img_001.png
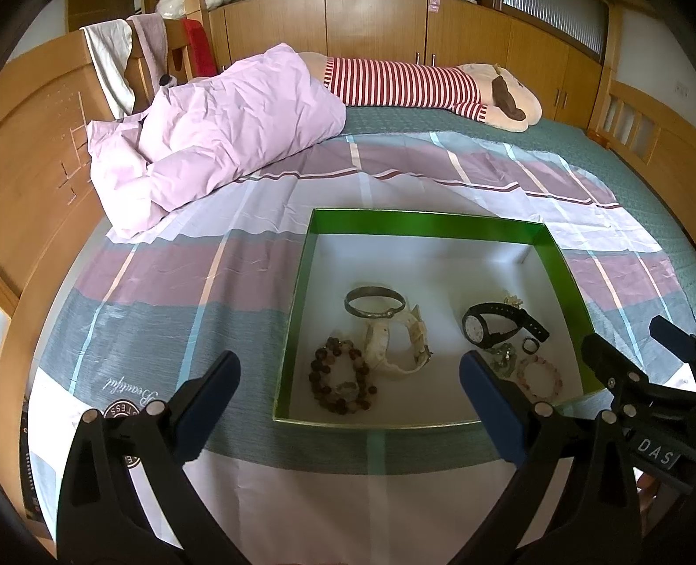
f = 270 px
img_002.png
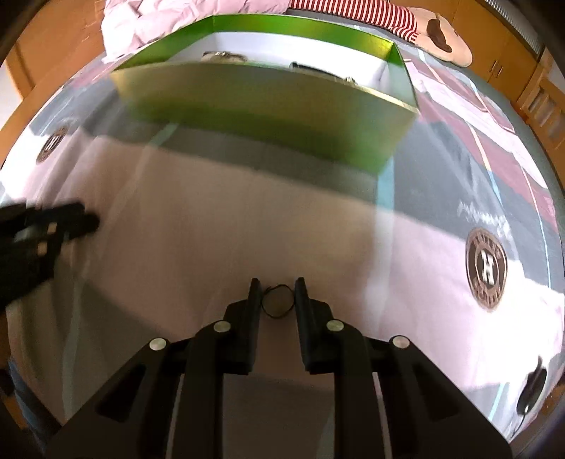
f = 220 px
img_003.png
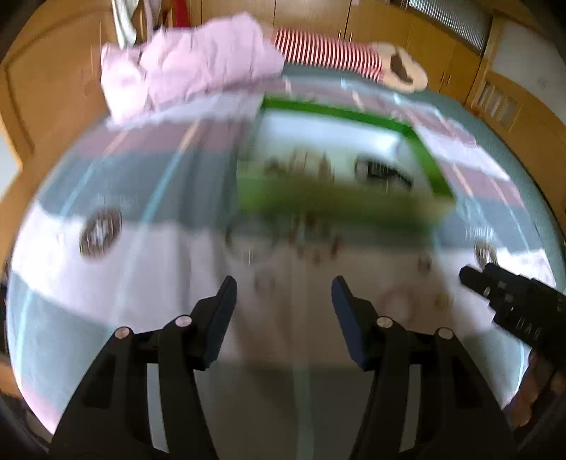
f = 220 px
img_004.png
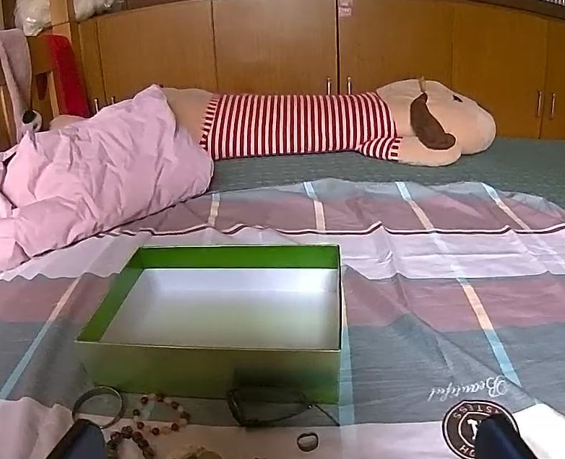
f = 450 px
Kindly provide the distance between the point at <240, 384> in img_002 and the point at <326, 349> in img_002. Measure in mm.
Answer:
About 70 mm
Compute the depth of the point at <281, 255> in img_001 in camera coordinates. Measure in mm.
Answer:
About 331 mm
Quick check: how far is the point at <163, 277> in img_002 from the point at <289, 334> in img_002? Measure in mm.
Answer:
About 88 mm
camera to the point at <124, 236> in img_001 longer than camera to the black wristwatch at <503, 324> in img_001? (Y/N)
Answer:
Y
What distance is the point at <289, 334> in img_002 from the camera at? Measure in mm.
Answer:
About 118 mm
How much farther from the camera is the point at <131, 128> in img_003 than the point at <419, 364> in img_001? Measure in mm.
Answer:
145 mm
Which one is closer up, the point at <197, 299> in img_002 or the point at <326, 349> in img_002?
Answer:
The point at <326, 349> in img_002
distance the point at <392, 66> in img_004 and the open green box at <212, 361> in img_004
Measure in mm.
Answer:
About 1239 mm
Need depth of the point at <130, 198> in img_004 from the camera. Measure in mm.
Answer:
About 834 mm
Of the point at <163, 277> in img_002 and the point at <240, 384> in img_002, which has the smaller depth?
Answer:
The point at <240, 384> in img_002
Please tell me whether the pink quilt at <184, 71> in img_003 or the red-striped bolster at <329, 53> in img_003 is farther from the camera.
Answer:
The red-striped bolster
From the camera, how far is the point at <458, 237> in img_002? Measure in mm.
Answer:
About 148 mm
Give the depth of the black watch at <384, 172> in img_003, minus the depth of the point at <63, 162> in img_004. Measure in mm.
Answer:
-503 mm
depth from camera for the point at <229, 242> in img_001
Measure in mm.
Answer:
About 347 mm
